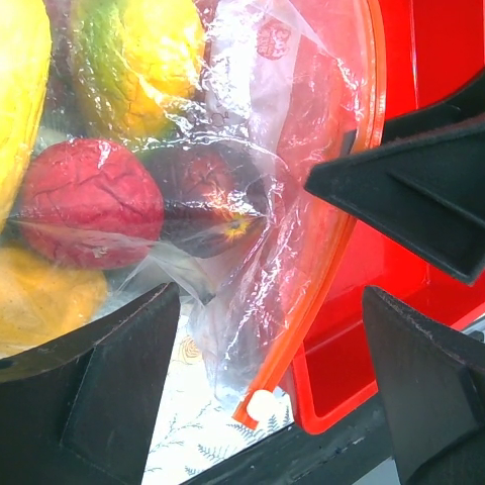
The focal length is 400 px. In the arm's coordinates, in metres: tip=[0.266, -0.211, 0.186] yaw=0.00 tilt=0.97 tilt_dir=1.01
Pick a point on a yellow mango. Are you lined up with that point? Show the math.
Yellow mango: pixel (14, 27)
Where the gripper would land if lowered straight down: (197, 272)
Gap right in the image ≈ -0.072 m
Gap up in the image ≈ 0.099 m
Image right, in the arm's axes = (cos(yaw), sin(yaw)) = (cos(0.00), sin(0.00)) = (1.000, 0.000)
Image up, in the arm's axes = (-sin(yaw), cos(yaw)) = (0.000, 1.000)
Move = gap right · image right + gap up · image up = -0.072 · (1.000, 0.000) + 0.099 · (0.000, 1.000) = (-0.072, 0.099) m
Target = tip + move = (0.266, -0.211) + (-0.072, 0.099) = (0.194, -0.112) m
Length of the move = √((-0.072)² + 0.099²) = 0.122 m
Lined up (within 0.02 m)? 0.122 ≥ 0.02, so no
